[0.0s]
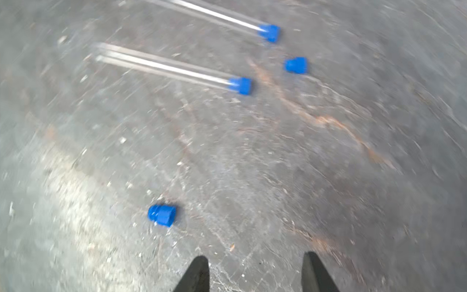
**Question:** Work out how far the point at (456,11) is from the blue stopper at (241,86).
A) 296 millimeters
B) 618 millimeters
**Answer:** A

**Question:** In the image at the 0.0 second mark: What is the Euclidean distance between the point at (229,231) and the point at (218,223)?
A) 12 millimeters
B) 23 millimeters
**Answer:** A

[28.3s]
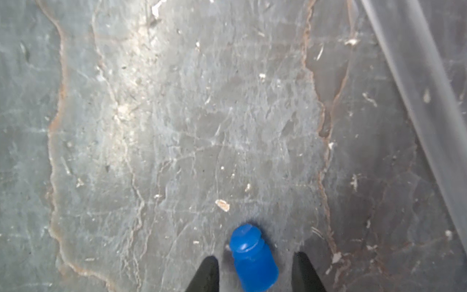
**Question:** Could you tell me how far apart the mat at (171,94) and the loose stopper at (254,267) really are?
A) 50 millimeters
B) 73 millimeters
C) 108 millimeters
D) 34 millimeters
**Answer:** B

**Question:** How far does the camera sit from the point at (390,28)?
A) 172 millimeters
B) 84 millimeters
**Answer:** B

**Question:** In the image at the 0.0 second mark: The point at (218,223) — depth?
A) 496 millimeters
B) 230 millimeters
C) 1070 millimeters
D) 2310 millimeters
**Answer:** B

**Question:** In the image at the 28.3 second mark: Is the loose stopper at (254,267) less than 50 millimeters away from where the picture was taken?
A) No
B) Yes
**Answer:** A

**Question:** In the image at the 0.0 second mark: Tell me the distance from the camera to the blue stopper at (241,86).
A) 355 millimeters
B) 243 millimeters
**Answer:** B

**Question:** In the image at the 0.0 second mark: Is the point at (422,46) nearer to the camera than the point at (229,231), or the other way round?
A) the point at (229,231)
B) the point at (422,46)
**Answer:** A

